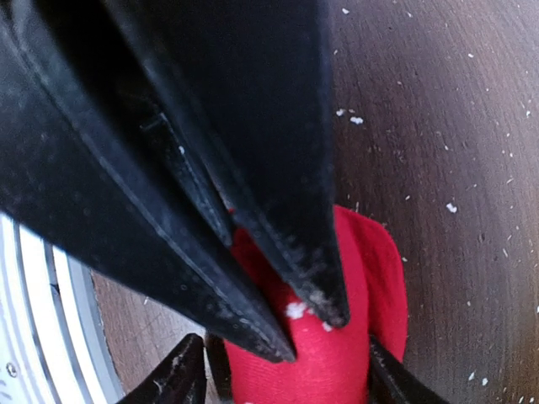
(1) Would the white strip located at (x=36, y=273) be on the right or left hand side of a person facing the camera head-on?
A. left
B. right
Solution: B. right
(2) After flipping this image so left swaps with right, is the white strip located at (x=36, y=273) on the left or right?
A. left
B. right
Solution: B. right
